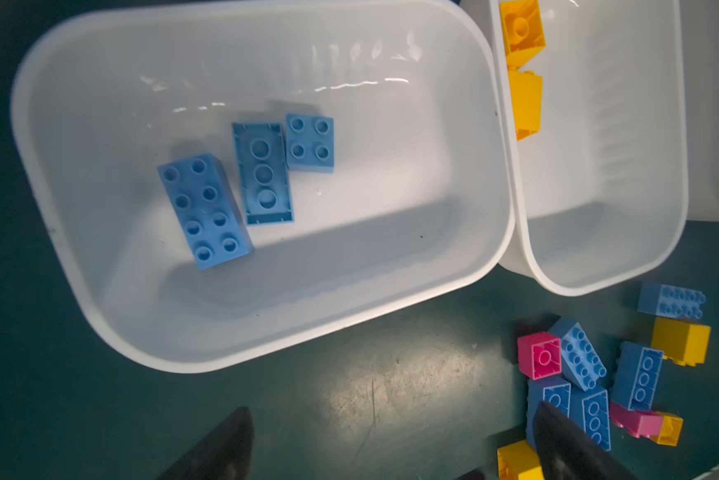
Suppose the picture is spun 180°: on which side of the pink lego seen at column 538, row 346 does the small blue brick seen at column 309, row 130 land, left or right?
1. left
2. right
2. right
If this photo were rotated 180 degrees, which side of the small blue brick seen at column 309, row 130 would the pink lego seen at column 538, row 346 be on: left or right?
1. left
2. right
1. left
